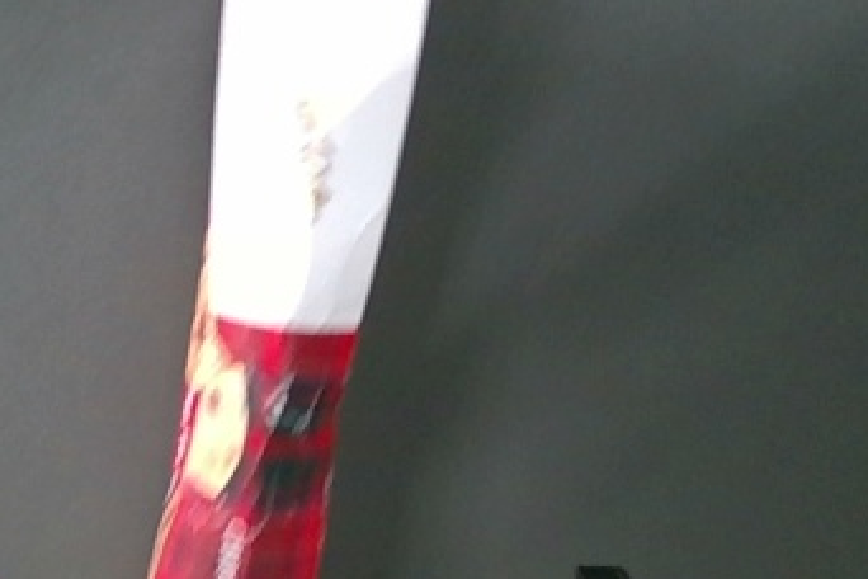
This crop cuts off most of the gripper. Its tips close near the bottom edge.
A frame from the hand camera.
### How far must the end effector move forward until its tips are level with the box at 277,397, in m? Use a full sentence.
The fingertips would draw level with the box at 277,397 after a forward move of 0.033m.

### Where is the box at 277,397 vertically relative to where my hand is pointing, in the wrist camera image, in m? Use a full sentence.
The TCP, moving up or down in the tool frame to center on the box at 277,397, needs to go 0.020m up.

